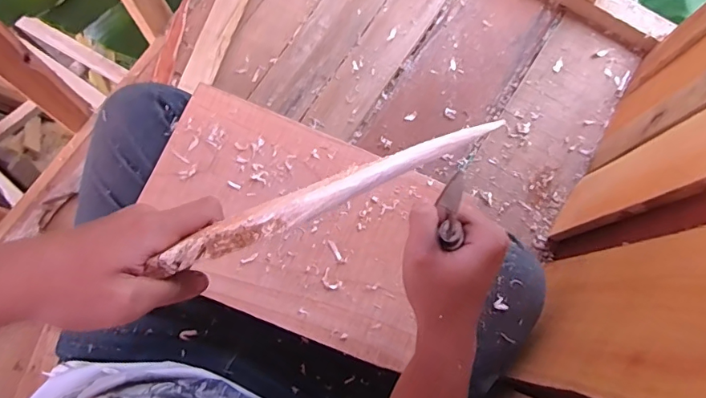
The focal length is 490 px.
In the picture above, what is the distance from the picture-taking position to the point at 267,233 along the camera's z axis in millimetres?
274

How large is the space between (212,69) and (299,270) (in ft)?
1.451

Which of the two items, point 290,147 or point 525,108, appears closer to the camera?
point 290,147

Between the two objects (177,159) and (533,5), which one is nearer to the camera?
(177,159)

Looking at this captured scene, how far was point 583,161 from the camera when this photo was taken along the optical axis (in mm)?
783

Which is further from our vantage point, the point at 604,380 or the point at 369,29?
the point at 369,29

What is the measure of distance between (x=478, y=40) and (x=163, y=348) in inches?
26.61

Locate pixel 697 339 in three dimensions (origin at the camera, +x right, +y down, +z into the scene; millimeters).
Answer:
(230, 94, 325)

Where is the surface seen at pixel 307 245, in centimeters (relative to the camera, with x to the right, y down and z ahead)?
(-4.7, 4.8, 50.3)

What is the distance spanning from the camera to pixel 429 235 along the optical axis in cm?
33.7

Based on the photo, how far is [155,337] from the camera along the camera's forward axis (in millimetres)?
532

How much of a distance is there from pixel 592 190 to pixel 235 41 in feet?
1.977

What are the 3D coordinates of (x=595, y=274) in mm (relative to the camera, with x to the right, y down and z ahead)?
(261, 81, 523)

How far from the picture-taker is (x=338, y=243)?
1.661ft

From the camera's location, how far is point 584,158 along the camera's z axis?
2.569 feet

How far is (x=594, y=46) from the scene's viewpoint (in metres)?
0.833

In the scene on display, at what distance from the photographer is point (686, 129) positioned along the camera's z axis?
524mm

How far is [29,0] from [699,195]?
1125mm

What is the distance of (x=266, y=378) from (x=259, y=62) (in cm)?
51.3

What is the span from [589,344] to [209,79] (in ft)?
2.136

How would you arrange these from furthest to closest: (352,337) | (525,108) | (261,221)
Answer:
(525,108) → (352,337) → (261,221)

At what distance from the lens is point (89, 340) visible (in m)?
0.535

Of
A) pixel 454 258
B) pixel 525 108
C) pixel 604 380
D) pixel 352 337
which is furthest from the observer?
pixel 525 108
